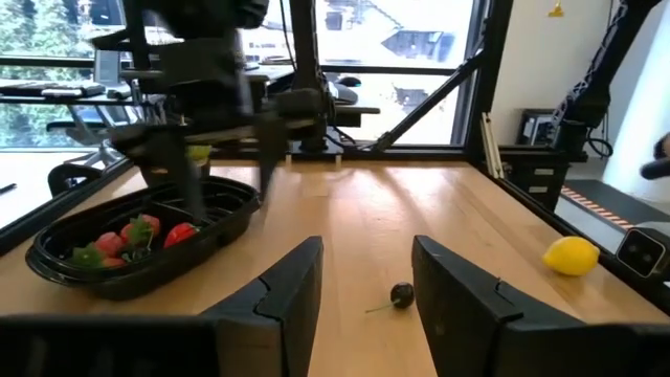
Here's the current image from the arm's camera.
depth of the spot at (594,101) That's 0.755 m.
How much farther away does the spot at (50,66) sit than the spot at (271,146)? Something like 2.415 m.
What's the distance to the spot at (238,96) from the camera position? Maybe 0.304 m.
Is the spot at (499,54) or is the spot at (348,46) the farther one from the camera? That's the spot at (348,46).
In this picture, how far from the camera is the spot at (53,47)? Depth: 2.731 m.
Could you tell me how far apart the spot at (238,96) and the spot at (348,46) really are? Estimated: 3.192 m.
